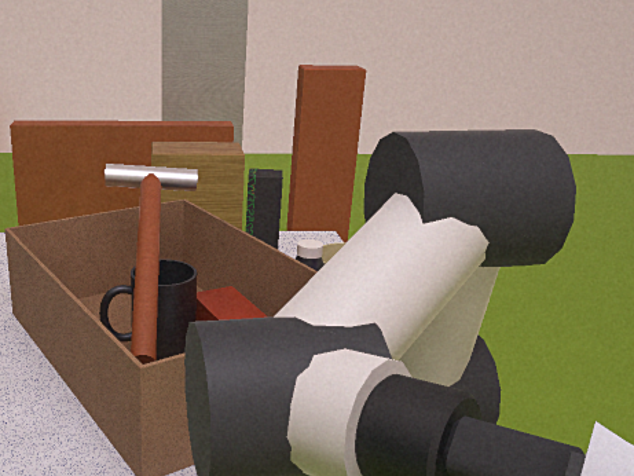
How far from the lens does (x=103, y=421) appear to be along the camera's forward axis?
0.66 meters

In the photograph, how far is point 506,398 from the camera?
2.44 metres

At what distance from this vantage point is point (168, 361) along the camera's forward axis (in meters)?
0.58

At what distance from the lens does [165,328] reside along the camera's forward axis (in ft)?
2.49

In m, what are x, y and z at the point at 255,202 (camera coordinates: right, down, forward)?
(-0.079, -0.045, 0.896)

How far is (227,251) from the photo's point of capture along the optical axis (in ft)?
3.00

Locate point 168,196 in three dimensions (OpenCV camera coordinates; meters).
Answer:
(-0.482, -0.138, 2.251)

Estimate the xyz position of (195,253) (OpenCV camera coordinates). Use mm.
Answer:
(-171, 22, 981)

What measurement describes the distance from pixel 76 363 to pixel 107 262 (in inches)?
10.36

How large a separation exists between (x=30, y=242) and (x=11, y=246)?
3.8cm

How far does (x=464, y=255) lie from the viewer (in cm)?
48.7

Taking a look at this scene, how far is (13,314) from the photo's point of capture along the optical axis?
2.845ft

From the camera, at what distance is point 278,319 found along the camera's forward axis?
0.43m

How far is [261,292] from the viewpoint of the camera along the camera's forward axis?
0.87 m
